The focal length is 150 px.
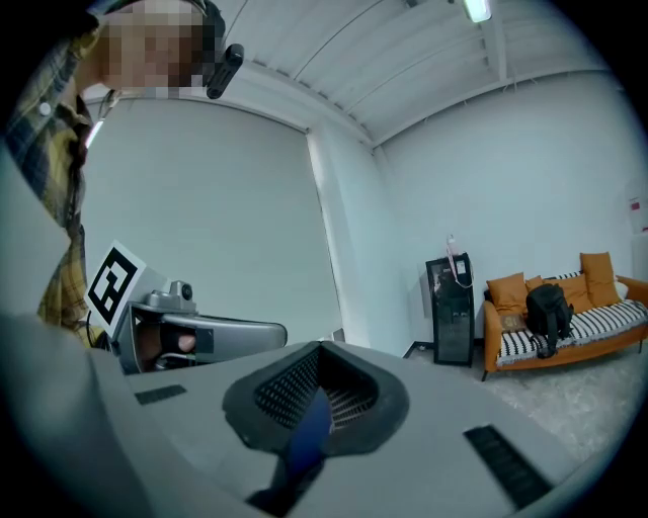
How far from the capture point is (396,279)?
1.46 metres

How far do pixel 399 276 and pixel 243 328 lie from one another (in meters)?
1.67

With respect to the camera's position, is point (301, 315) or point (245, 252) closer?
point (245, 252)

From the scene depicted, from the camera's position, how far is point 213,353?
0.09 metres

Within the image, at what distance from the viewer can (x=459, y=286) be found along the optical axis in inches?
40.34

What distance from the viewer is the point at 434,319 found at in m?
1.19

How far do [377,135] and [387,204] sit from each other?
0.98m

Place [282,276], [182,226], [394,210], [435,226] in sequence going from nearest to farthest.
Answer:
[182,226] → [282,276] → [435,226] → [394,210]

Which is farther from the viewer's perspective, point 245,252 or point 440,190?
point 440,190

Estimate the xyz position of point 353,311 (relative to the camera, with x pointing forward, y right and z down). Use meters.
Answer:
(1.088, 0.230, 0.348)

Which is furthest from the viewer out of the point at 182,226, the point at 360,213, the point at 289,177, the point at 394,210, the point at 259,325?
the point at 394,210

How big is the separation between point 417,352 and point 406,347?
0.19 metres

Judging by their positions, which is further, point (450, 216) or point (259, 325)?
point (450, 216)

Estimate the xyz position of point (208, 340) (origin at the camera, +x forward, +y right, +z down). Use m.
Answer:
(0.092, -0.086, 0.058)

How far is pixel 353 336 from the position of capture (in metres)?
1.10

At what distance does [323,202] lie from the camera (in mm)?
1209

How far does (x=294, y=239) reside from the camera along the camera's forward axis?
39.66 inches

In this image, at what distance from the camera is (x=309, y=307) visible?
997 mm

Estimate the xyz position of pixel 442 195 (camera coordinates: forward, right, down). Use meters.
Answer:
(1.297, 1.273, -0.724)

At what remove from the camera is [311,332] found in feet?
3.18

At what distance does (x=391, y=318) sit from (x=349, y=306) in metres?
0.48

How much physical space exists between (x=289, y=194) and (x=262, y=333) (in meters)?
1.09

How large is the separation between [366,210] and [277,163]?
2.688 ft
